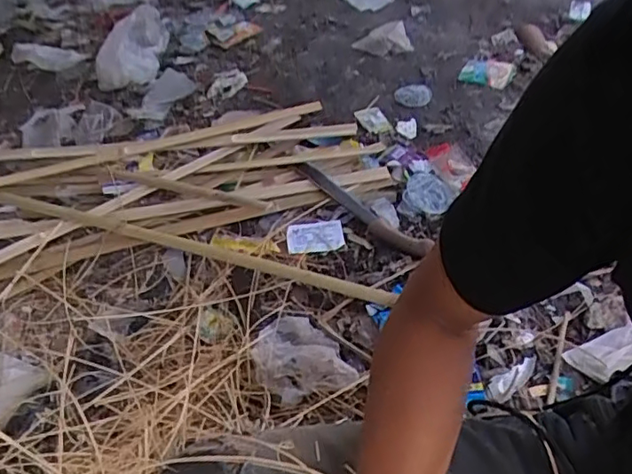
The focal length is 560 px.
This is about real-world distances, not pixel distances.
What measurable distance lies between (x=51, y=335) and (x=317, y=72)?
0.890 meters

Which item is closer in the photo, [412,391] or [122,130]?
[412,391]

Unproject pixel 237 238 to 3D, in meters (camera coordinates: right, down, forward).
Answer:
(-0.149, 0.003, 1.071)

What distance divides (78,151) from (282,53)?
585mm

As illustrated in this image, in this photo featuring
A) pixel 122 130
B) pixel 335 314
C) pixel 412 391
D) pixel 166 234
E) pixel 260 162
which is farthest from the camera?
pixel 122 130

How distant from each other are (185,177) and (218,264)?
25.1 centimetres

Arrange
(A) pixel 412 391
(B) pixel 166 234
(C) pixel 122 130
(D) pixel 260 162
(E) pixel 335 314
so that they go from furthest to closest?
(C) pixel 122 130
(D) pixel 260 162
(B) pixel 166 234
(E) pixel 335 314
(A) pixel 412 391

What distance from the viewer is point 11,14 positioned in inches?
60.88

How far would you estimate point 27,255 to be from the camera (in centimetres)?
103.9

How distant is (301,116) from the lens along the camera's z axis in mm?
1270

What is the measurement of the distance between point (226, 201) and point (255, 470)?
0.686 m

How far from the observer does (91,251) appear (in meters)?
1.062

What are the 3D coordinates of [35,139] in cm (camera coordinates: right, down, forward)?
(-63.8, -22.1, 127.8)

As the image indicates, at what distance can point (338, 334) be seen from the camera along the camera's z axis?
915 mm

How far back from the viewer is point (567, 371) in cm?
83.7

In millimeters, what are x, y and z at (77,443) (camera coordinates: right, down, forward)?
(-290, 251, 684)

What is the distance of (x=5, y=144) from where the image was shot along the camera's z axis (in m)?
1.318

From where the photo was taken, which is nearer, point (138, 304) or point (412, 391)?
point (412, 391)

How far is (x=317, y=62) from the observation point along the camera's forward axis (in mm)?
1468

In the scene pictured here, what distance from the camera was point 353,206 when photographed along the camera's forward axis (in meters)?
1.106

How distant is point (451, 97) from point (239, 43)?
604 mm

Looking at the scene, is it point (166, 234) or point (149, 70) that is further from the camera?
point (149, 70)

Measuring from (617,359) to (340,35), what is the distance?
1133 mm
